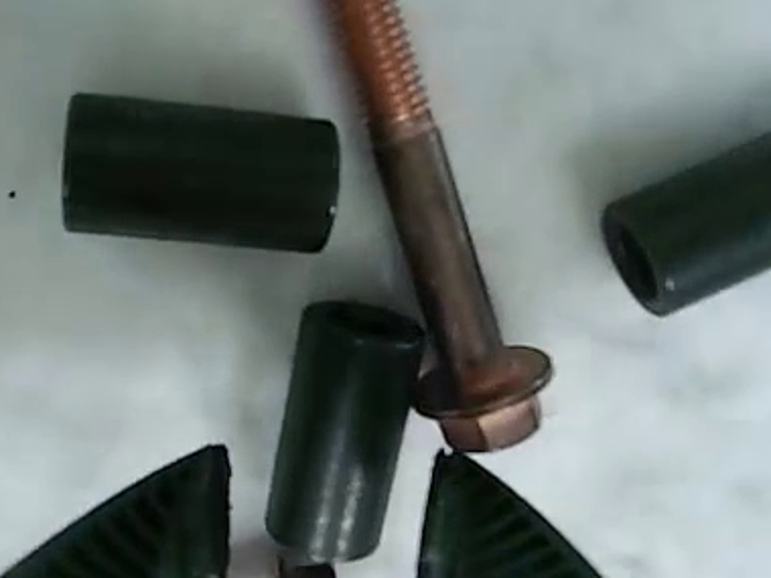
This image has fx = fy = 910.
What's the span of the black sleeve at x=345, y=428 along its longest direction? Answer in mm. I'd put the black sleeve at x=345, y=428 at 39 mm.
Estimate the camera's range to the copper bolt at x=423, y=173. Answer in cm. Maybe 12.4 cm.
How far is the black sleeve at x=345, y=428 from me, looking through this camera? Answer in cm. It's 12.7 cm away.
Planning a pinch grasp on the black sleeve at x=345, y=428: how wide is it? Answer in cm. 1.7 cm wide.
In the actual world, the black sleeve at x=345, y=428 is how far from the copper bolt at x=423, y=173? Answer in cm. 3.7 cm
